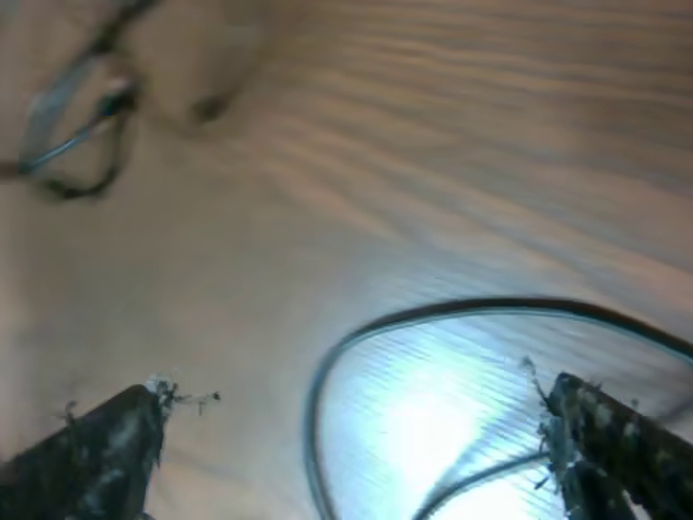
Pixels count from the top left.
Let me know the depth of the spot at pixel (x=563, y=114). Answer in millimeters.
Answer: Around 187 mm
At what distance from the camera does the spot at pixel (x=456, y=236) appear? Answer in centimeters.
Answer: Around 21.3 cm
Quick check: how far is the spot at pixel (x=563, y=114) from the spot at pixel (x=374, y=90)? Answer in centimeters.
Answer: Around 8.7 cm
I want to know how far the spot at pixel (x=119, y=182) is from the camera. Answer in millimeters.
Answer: Around 335 mm
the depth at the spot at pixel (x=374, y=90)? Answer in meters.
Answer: Around 0.227 m
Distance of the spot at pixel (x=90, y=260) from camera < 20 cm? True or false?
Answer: False
